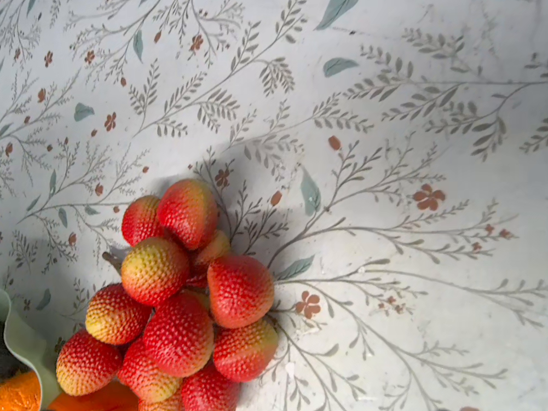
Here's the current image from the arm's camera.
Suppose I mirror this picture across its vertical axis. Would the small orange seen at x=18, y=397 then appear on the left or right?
right
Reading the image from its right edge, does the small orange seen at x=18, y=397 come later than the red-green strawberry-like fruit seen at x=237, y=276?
yes
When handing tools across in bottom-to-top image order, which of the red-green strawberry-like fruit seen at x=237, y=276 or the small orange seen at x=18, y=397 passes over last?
the red-green strawberry-like fruit
